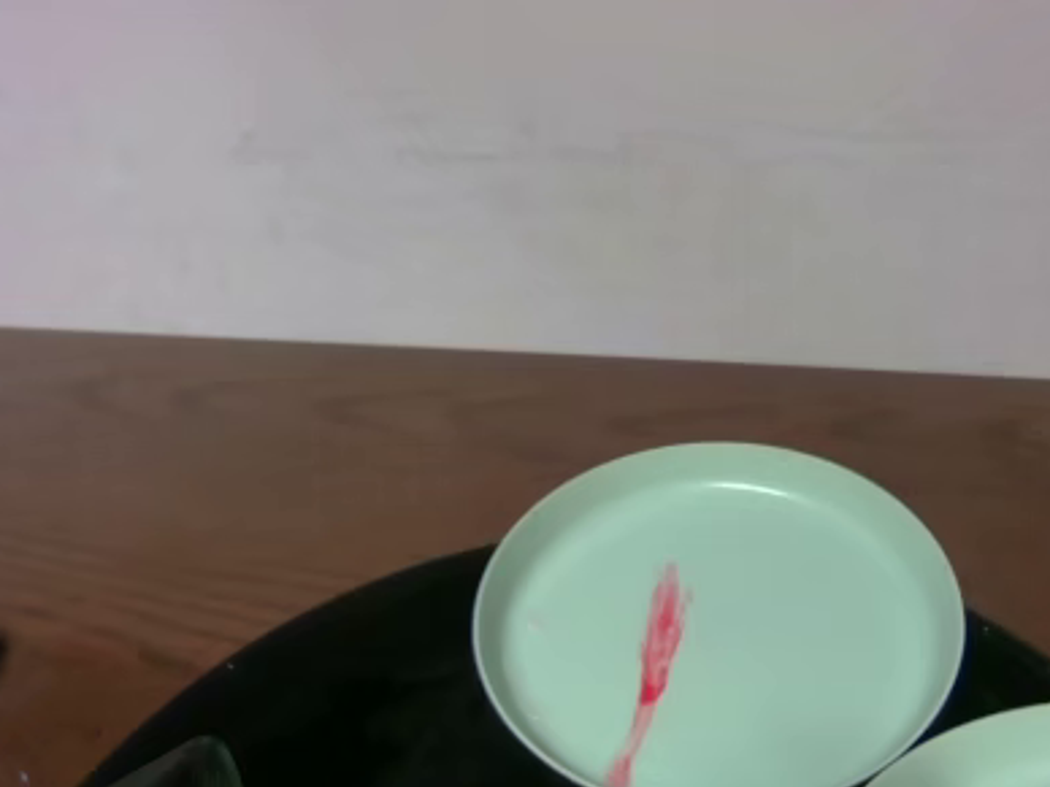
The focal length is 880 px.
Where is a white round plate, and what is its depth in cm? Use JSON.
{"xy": [740, 547], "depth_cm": 38.1}
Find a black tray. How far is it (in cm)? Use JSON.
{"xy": [353, 720], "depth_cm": 33.0}
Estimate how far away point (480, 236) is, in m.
0.618
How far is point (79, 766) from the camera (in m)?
0.320
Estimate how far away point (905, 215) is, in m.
0.563
